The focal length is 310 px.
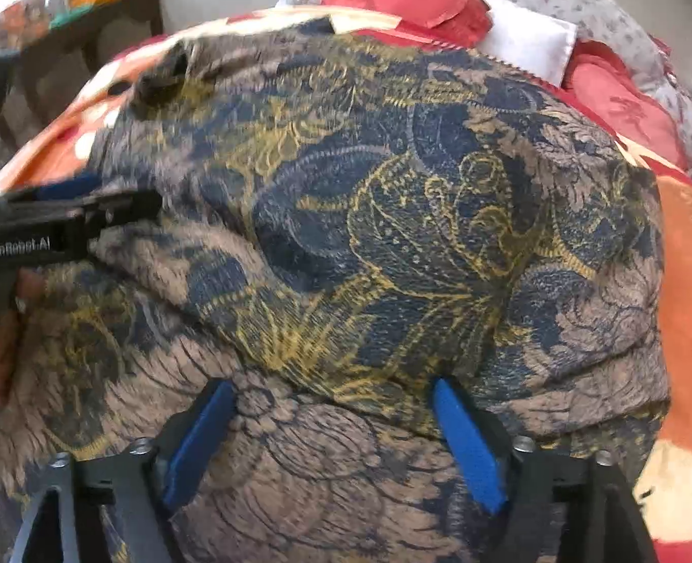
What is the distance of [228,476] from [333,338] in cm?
6.5

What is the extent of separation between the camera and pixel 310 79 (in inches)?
7.59

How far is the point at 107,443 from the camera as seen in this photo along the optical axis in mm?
88

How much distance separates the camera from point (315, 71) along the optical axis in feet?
0.64

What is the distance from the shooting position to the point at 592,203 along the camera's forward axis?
13.1cm

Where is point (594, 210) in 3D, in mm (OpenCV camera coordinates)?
(136, -41, 128)

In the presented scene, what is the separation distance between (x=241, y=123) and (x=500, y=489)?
0.772ft

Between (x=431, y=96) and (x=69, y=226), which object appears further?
(x=431, y=96)

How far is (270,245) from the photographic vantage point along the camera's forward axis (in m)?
0.14

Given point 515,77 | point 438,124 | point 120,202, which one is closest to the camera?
point 120,202

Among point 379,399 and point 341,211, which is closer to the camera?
point 379,399

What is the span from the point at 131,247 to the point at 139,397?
0.08 meters

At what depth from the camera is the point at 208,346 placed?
11.6 cm

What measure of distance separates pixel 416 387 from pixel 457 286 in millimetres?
42

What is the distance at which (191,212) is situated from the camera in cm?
15.2

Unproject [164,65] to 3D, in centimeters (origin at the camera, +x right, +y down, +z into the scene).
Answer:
(-16.7, -20.8, 20.6)

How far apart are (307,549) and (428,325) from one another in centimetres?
9.3

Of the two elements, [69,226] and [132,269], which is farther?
[132,269]

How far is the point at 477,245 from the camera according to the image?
0.12m

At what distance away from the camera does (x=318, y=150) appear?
0.17m

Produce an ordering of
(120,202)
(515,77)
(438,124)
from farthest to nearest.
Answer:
(515,77)
(438,124)
(120,202)

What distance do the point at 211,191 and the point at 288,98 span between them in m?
0.10

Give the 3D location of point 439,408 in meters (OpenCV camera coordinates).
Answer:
(0.034, 0.045, 0.101)
